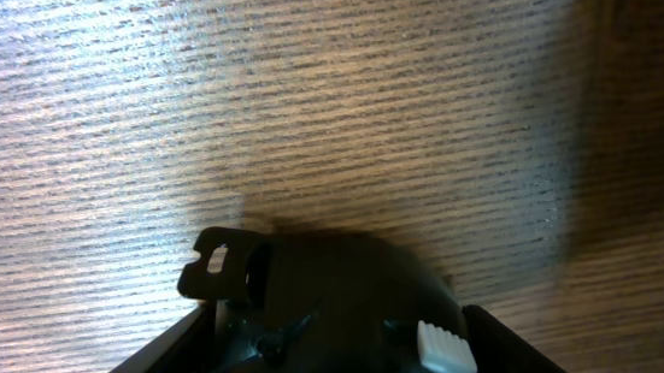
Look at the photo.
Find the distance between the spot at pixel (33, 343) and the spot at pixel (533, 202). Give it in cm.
About 12.7 centimeters.
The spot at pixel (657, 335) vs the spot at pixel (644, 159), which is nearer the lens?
The spot at pixel (644, 159) is nearer.
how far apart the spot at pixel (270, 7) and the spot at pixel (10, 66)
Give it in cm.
They're about 4.7 centimeters apart.
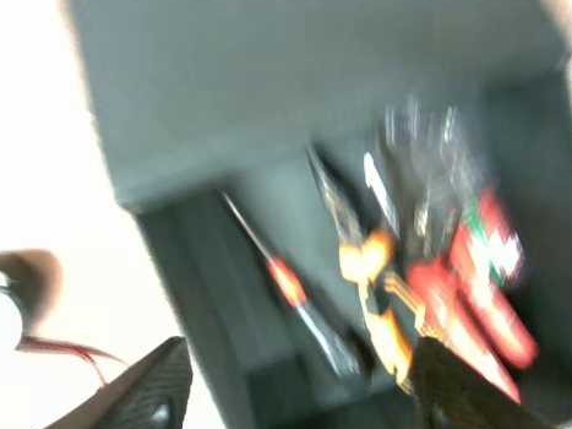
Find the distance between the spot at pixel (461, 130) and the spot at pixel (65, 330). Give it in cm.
About 26.1 centimeters.
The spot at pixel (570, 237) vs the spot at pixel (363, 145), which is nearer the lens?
The spot at pixel (570, 237) is nearer.
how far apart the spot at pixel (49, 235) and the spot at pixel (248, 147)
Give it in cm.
They're about 15.3 centimeters apart.
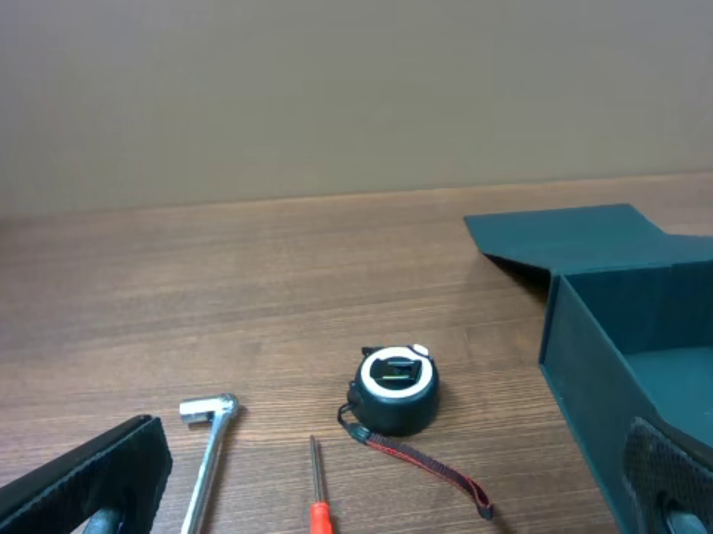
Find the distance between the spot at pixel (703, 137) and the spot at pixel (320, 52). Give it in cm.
About 49.6 centimeters.
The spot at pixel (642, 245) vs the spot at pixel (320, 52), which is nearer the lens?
The spot at pixel (642, 245) is nearer.
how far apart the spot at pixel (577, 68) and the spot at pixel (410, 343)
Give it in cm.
They're about 39.9 centimeters apart.
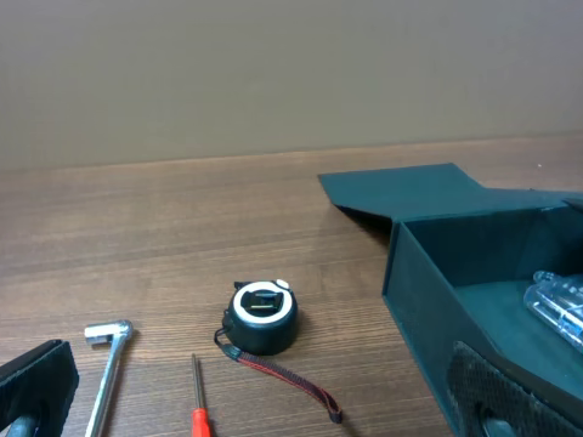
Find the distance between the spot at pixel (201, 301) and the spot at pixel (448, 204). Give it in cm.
About 29.9 centimeters.
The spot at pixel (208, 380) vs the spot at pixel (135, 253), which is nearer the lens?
The spot at pixel (208, 380) is nearer.
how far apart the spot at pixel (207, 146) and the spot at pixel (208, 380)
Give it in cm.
They're about 40.2 centimeters apart.
